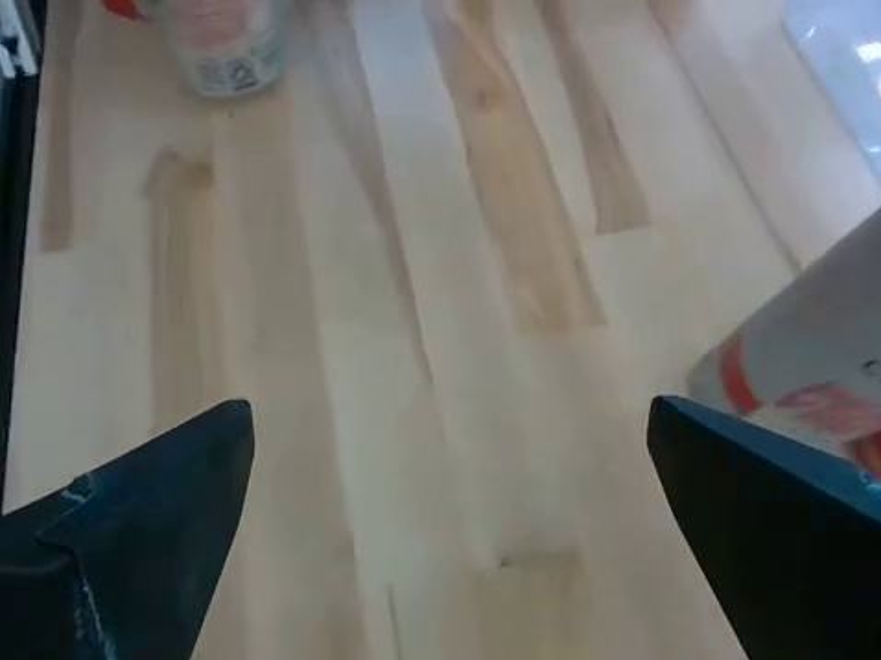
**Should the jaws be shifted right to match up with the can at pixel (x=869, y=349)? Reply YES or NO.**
YES

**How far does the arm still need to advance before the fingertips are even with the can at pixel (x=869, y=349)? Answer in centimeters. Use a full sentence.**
The along-axis distance from the fingertips to the can at pixel (x=869, y=349) works out to 5.8 centimeters.

